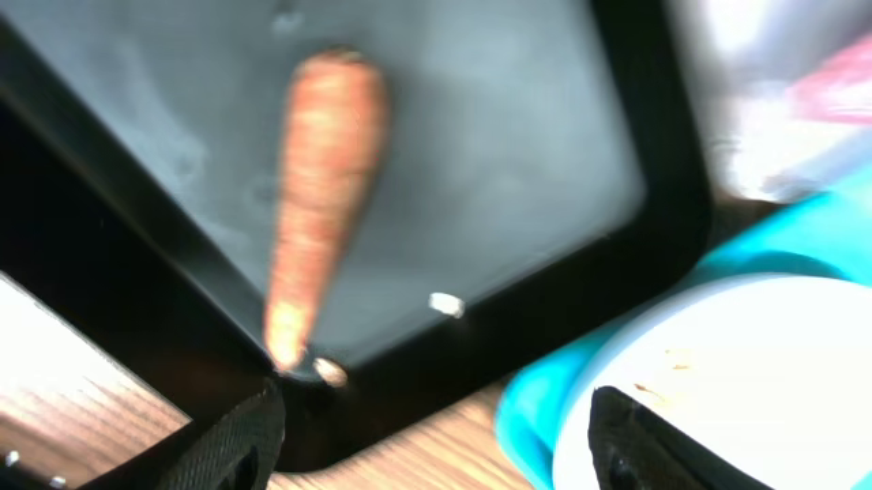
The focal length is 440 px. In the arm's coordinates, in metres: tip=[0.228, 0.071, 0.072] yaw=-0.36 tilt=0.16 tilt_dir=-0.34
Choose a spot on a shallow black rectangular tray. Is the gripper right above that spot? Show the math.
Shallow black rectangular tray: at (537, 217)
Spot straight below the gripper: (401, 240)
Error right in the image: about 0.053 m
Error up in the image: about 0.008 m
Image right, in the arm's axes = (cos(yaw), sin(yaw)) = (cos(-0.36), sin(-0.36)) = (0.936, -0.352)
Image up, in the arm's axes = (-sin(yaw), cos(yaw)) = (0.352, 0.936)
Move = error right * image right + error up * image up = 0.053 * (0.936, -0.352) + 0.008 * (0.352, 0.936) = (0.052, -0.011) m
Goal = tip + move = (0.228, 0.071) + (0.052, -0.011) = (0.280, 0.060) m
Length of the move = sqrt(0.052^2 + (-0.011)^2) = 0.053 m
Lined up (within 0.02 m)? 0.053 >= 0.02, so no
